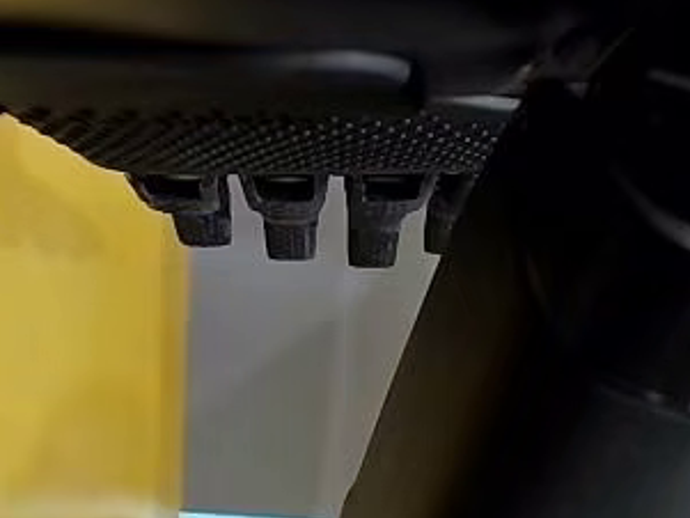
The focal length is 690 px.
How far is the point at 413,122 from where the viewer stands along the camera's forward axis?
7.7 centimetres

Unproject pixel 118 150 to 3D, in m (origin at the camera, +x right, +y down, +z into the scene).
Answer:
(-0.029, -0.014, 0.088)

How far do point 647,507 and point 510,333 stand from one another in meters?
0.018

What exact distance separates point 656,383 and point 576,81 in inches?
1.06

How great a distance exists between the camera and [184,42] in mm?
60

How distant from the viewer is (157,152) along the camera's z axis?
8.9cm

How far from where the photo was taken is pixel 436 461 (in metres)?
0.062

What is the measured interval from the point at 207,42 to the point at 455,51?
0.068ft

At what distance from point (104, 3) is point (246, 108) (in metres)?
0.018

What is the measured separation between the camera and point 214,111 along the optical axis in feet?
0.239

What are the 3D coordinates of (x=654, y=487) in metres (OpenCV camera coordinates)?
(0.025, 0.018, 0.054)

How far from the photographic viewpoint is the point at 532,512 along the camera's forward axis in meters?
0.057

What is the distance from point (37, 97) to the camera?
69mm

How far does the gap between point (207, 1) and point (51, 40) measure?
0.052ft

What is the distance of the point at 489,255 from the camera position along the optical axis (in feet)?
0.200

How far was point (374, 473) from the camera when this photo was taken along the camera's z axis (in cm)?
7.1

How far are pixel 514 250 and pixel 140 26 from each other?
0.118 ft

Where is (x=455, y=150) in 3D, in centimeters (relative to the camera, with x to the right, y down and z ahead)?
(1.3, -1.3, 8.5)
